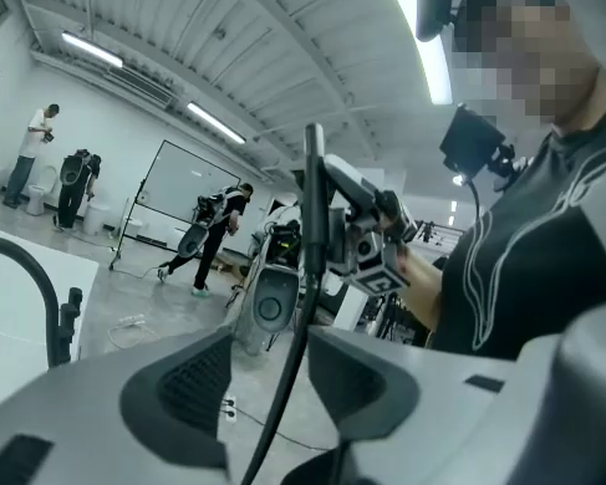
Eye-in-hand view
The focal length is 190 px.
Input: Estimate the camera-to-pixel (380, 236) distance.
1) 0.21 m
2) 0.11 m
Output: 1
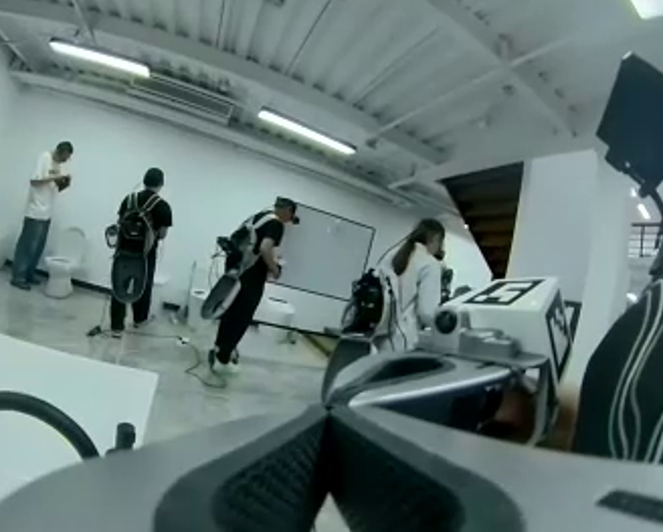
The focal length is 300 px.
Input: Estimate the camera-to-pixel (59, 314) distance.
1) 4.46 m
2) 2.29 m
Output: 2
